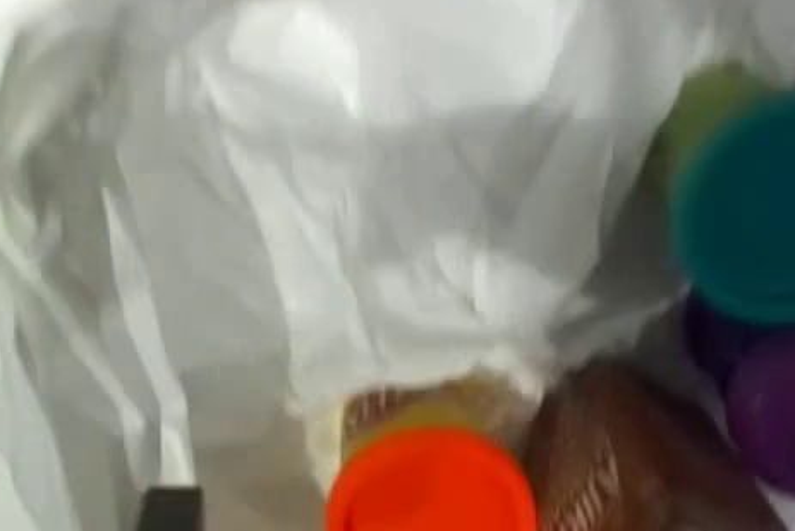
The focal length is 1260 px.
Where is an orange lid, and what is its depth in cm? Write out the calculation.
Location: (428, 509)
Opposite edges: (327, 520), (534, 520)
Size in pixels = 534 - 327 = 207 px
Physical size ~ 5.0 cm
Distance from the camera = focal length * physical size / size in pixels = 1260 * 5.0 / 207 = 30.4 cm
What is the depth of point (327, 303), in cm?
30.6
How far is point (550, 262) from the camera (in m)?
0.320
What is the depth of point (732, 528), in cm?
27.8
